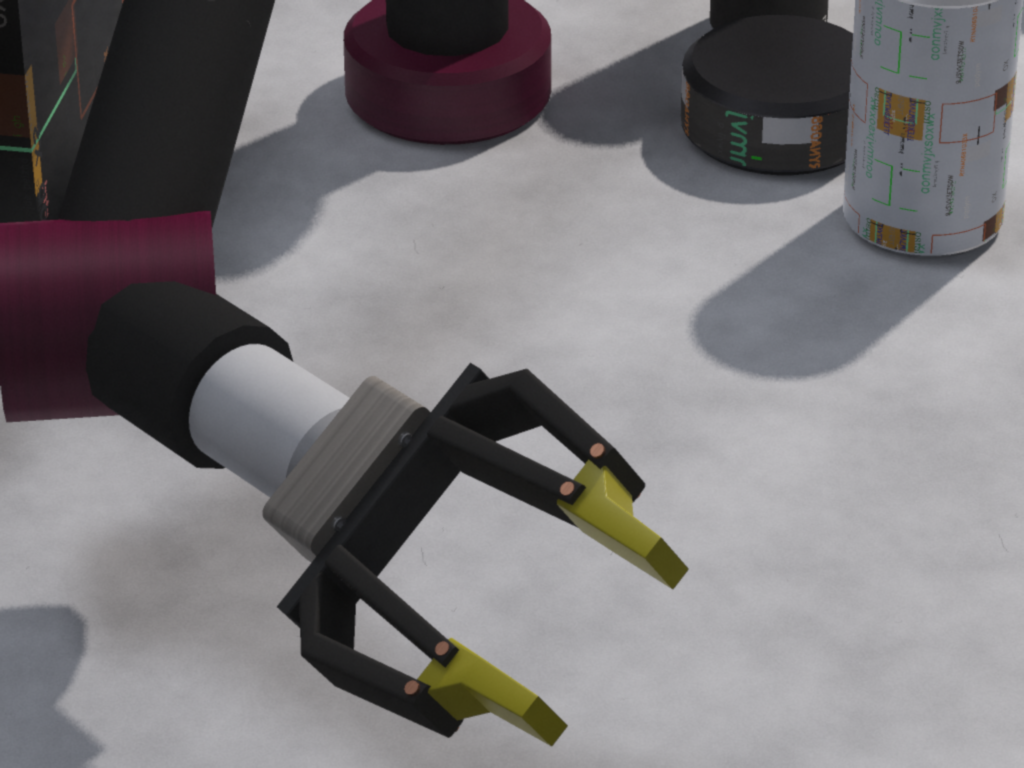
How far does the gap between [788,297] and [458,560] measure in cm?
21.6

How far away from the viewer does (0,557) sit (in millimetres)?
1273

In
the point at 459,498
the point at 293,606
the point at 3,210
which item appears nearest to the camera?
the point at 293,606

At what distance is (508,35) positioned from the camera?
4.987 feet

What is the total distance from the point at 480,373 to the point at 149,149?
0.17 metres

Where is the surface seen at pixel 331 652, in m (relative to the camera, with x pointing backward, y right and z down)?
(-1.087, -0.056, 0.083)

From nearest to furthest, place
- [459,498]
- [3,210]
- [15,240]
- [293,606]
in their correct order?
[293,606] < [15,240] < [459,498] < [3,210]

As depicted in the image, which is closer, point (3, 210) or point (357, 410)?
point (357, 410)

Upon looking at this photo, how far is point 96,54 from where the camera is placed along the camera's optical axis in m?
1.47

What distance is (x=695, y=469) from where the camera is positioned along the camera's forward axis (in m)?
1.32

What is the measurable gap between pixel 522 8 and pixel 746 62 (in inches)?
4.20

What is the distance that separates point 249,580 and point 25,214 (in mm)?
226

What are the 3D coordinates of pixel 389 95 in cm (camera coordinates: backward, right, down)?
(-150.3, -5.2, -12.3)

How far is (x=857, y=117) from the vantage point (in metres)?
1.42

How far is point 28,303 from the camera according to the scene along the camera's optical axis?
1.18m

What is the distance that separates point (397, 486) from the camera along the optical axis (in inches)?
43.87

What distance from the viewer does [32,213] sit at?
4.620ft

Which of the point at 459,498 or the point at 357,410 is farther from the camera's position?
the point at 459,498

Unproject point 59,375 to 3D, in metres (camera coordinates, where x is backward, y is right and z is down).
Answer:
(-1.190, -0.152, -0.003)

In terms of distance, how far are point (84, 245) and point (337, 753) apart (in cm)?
19.1

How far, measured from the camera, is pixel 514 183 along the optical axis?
148.6 cm

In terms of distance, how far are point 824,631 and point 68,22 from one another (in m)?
0.42
